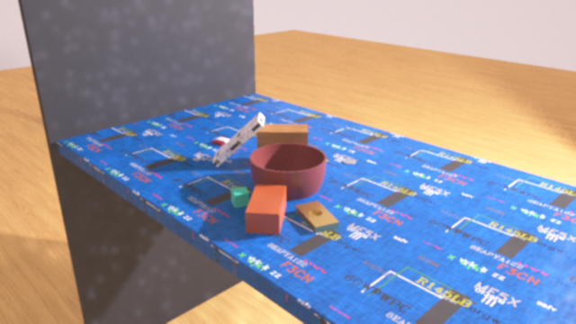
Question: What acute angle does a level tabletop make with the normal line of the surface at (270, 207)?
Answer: about 90°

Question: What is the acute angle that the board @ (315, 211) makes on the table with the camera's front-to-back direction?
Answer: about 23°

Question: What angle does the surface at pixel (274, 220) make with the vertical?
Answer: about 0°

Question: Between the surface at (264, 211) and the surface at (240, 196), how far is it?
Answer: about 8.6 cm

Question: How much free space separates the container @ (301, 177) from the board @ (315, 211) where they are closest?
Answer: about 2.9 cm

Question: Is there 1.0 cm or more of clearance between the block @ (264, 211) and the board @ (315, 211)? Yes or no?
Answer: yes

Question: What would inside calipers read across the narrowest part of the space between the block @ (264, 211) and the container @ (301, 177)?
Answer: about 0.6 cm

